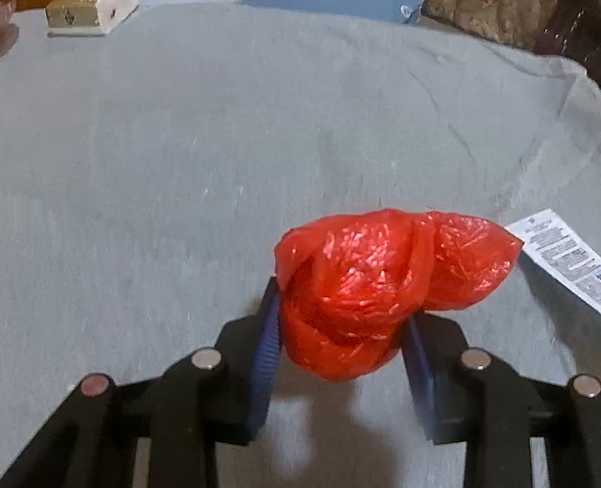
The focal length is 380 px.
[request] At what distance from the camera does pixel column 138, row 46 appear?
[reply] 0.36 m
[request] Which is more close to camera, pixel column 235, row 181 or pixel column 198, row 96?
[reply] pixel column 235, row 181
[request] distance camera pixel column 269, row 53
[reply] 0.34 m
[request] What's the length of the vector from pixel column 236, row 102 to pixel column 198, row 96?
[reply] 0.04 m
